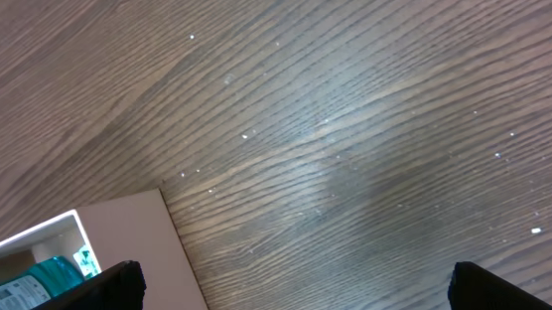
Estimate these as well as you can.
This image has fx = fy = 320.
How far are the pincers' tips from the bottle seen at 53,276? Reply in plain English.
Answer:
The distance from the fingertips to the bottle seen at 53,276 is 35.5 centimeters.
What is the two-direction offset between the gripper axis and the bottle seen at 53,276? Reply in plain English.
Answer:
The alignment correction needed for the bottle seen at 53,276 in gripper coordinates is 25.0 centimeters left and 17.6 centimeters down.
